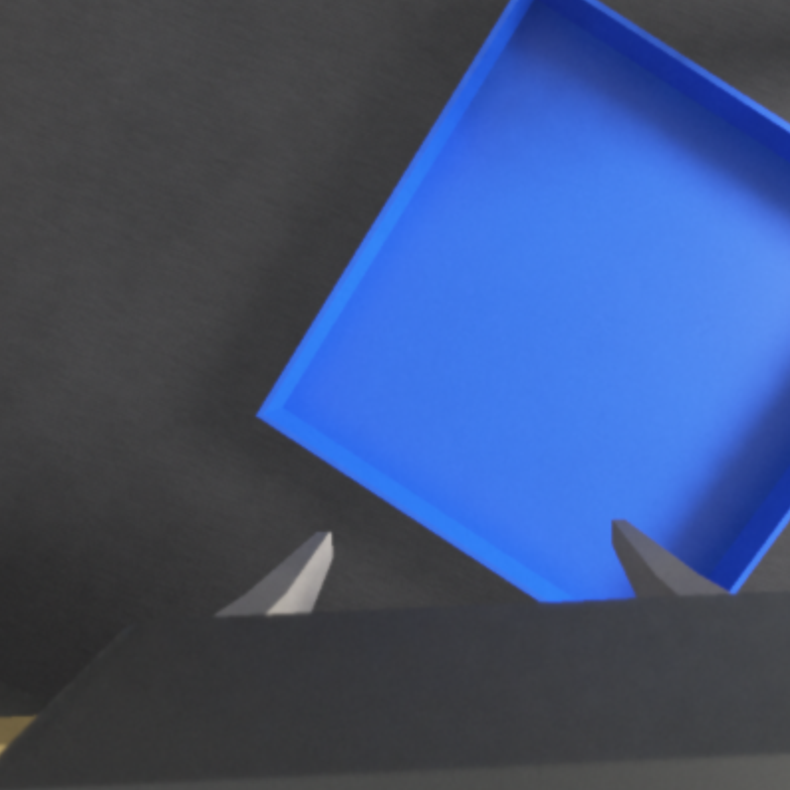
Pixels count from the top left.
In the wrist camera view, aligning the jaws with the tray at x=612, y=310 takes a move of 0.093m right and 0.046m up.
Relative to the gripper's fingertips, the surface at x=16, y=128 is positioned 0.301m left, 0.166m up and 0.286m forward.
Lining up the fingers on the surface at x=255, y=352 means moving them 0.143m left and 0.018m up.
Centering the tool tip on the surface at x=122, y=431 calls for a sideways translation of 0.238m left.
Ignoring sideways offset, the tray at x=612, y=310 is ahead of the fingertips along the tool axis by 0.245m.
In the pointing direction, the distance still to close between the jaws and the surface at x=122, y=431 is 0.267m.
